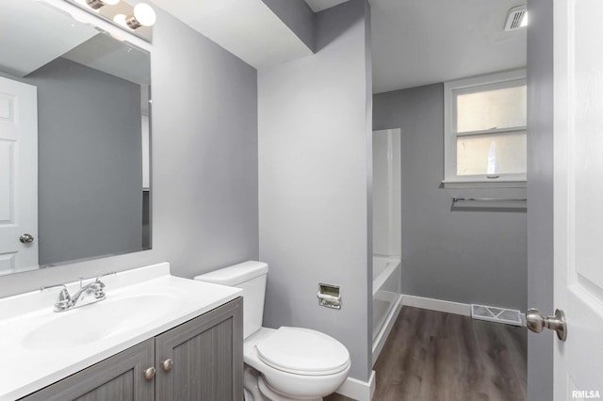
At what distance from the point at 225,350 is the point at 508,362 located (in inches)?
86.2

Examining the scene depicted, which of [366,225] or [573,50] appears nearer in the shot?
[573,50]

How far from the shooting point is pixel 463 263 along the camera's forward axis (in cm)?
296

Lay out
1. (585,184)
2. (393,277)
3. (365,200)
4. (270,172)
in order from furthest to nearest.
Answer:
(393,277) > (270,172) > (365,200) > (585,184)

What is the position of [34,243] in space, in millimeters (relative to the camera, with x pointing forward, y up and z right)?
(1049, -161, -1002)

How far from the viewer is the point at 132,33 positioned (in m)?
1.33

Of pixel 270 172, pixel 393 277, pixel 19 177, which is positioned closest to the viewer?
pixel 19 177

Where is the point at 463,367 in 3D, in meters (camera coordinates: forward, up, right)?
(2.06, -1.23, 1.19)

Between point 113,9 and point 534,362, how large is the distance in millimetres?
2183

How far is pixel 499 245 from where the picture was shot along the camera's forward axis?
2803 mm

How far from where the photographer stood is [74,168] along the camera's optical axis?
1.16 metres

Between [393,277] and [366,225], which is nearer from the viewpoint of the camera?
[366,225]

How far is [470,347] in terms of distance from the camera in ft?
7.60

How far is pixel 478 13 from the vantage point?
1926 mm

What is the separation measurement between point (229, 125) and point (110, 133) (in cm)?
73

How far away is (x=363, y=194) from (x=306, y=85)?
2.81 ft

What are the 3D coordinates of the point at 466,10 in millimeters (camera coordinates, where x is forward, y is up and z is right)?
(1894, 1286, 1120)

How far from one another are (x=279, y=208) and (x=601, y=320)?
1.75 m

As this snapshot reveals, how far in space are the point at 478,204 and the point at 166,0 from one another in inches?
122

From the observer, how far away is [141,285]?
1.30 m

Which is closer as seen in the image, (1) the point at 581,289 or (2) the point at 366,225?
(1) the point at 581,289

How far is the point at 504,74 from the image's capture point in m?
2.81

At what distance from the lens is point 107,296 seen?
1.16 metres
